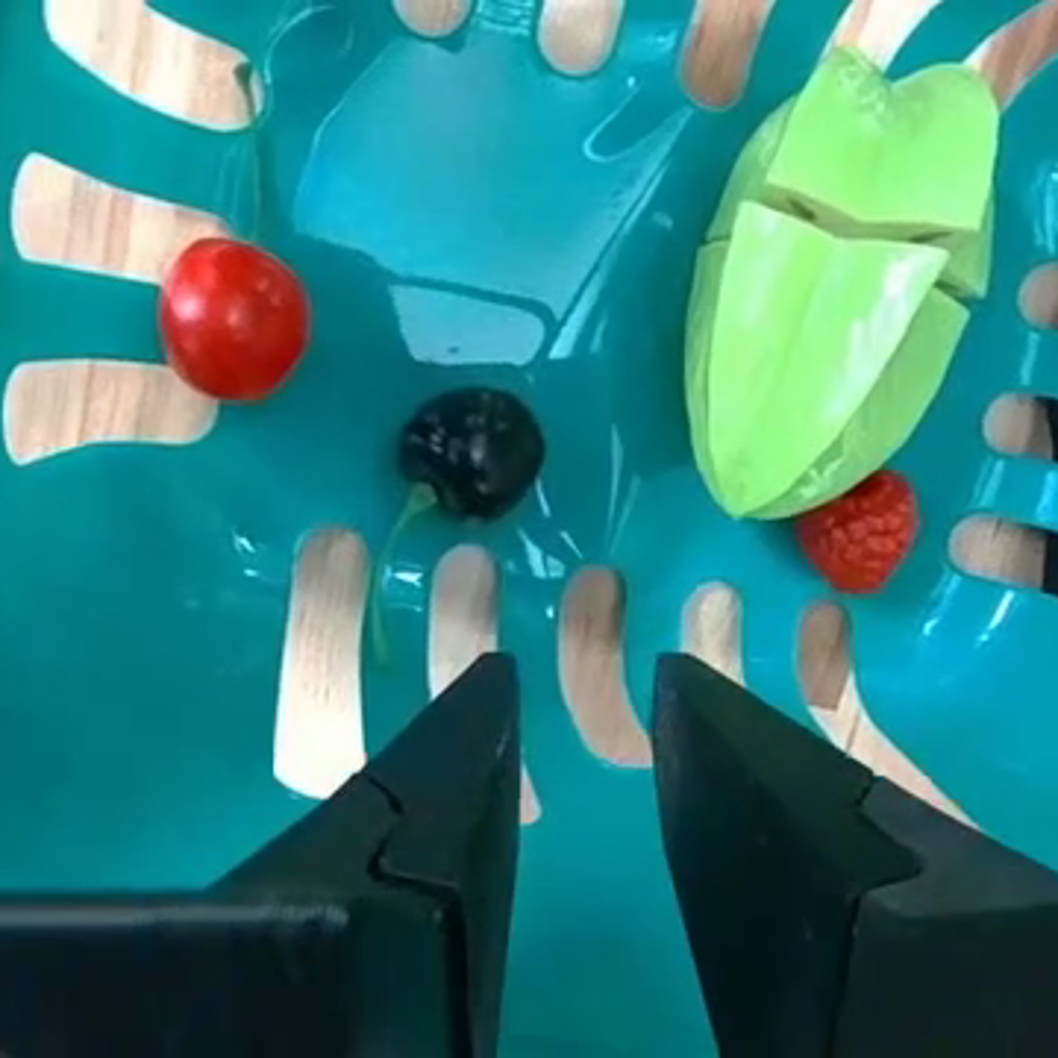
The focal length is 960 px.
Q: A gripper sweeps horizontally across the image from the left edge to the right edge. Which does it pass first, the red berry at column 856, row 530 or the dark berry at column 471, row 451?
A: the dark berry
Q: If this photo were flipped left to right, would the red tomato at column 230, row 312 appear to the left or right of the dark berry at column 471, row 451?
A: right
